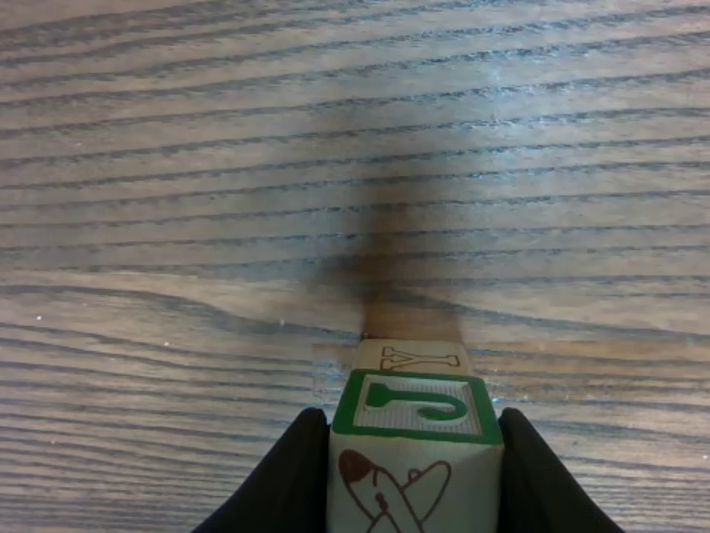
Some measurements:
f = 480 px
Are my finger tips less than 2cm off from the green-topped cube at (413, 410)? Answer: Yes.
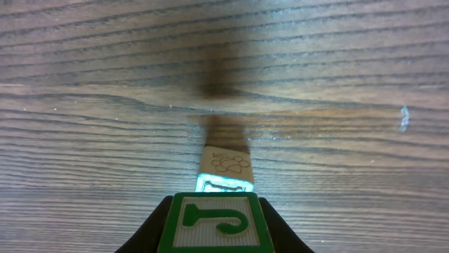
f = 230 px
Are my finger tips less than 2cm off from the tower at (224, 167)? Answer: No.
